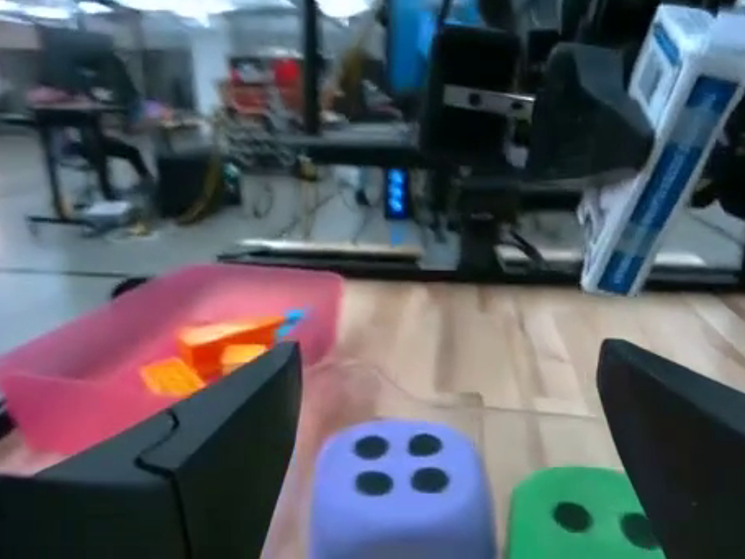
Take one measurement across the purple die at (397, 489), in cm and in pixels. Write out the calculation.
Real span ≈ 7.9 cm
Edges: (313, 489), (488, 489)
Span in the image = 488 - 313 = 175 px
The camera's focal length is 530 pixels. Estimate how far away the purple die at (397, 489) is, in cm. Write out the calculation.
Distance = focal length × real span / span in the image = 530 × 7.9 / 175 = 23.9 cm
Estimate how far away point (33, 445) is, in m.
0.386
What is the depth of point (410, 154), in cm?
123.6
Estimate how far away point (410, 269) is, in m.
0.758
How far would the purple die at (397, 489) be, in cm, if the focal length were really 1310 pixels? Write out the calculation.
Distance = focal length × real span / span in the image = 1310 × 7.9 / 175 = 59.1 cm
